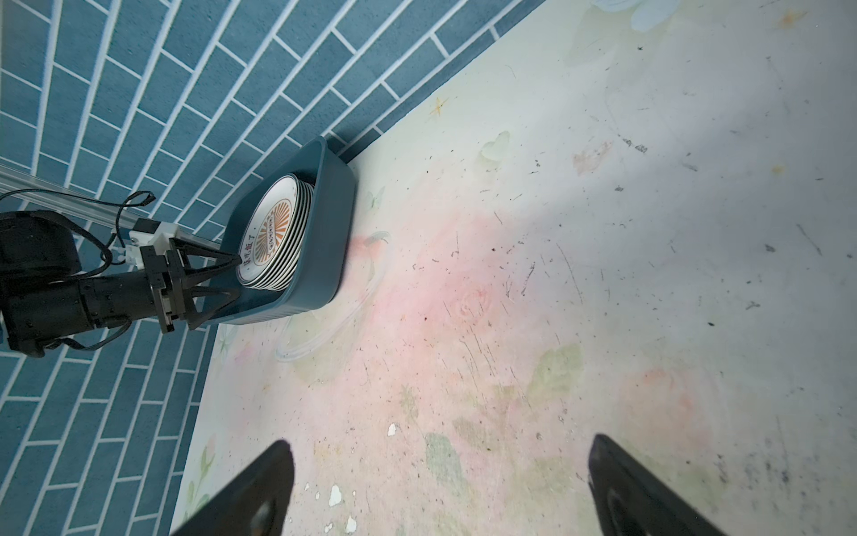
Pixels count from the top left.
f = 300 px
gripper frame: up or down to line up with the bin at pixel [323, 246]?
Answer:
For pointing at the bin at pixel [323, 246], the required vertical shift in gripper coordinates is down.
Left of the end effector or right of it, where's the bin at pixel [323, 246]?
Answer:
To reach the bin at pixel [323, 246], the hand has to go left.
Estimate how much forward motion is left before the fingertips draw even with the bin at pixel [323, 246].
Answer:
Depth-wise, along the approach, the bin at pixel [323, 246] lies in front of the fingers by 31.6 centimeters.
